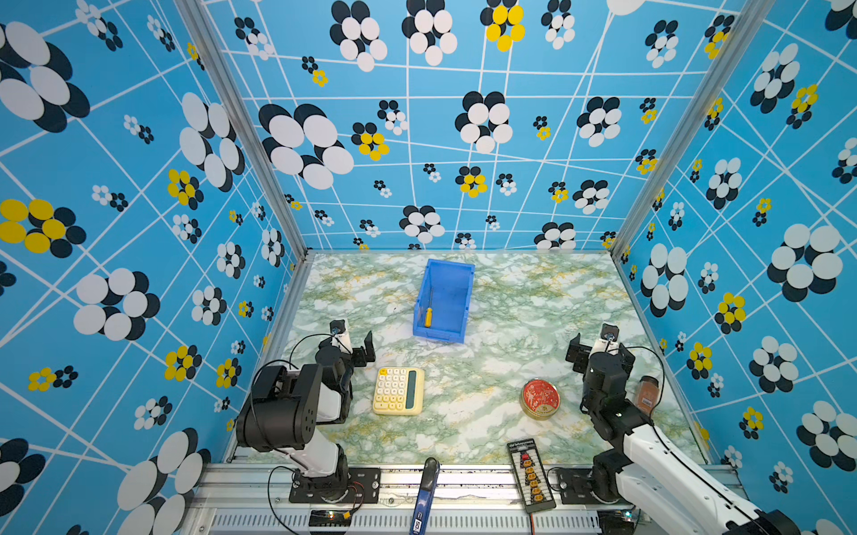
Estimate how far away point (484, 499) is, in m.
0.737
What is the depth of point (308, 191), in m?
1.065
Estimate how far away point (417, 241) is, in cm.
124.2
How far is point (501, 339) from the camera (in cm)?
100.0
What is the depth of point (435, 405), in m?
0.873
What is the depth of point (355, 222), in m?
1.172
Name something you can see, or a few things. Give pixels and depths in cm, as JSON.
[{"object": "blue black utility knife", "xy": [432, 466], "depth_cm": 73.2}]
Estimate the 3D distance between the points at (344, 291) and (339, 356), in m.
0.414
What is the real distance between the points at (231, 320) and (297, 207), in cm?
43.6
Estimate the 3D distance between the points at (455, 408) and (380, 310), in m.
0.388
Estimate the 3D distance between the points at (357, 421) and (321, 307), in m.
0.396
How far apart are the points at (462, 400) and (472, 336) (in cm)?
19.9
